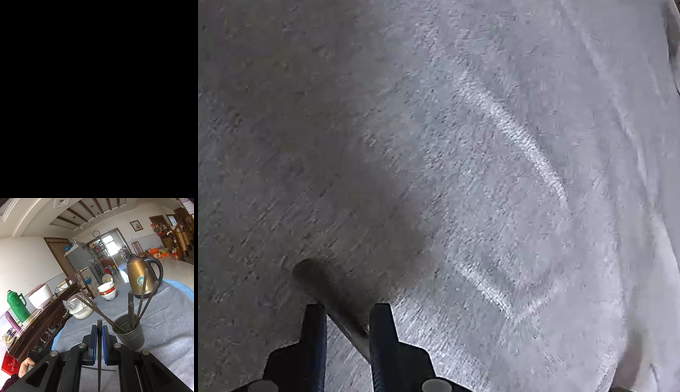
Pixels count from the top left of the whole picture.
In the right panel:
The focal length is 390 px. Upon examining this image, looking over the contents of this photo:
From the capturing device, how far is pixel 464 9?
15.4 cm

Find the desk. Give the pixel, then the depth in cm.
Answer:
[219, 101], 9.1 cm

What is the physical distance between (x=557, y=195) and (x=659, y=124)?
207 mm

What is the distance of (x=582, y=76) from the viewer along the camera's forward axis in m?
0.216

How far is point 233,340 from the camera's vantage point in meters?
0.093

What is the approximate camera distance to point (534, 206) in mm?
179

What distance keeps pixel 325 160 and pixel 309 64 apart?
0.031 meters

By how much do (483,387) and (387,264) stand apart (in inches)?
3.24

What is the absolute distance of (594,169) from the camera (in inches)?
8.71

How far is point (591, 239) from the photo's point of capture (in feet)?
0.717

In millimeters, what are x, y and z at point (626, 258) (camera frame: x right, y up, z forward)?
(140, -42, 257)

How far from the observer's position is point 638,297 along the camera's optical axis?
0.925 ft

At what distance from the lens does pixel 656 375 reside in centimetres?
36.5

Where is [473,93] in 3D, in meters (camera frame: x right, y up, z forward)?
(0.015, 0.042, 0.155)

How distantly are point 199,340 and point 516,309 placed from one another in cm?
13.5

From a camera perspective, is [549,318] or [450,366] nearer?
[450,366]

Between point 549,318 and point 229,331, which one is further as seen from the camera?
point 549,318

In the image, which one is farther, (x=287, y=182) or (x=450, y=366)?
(x=450, y=366)
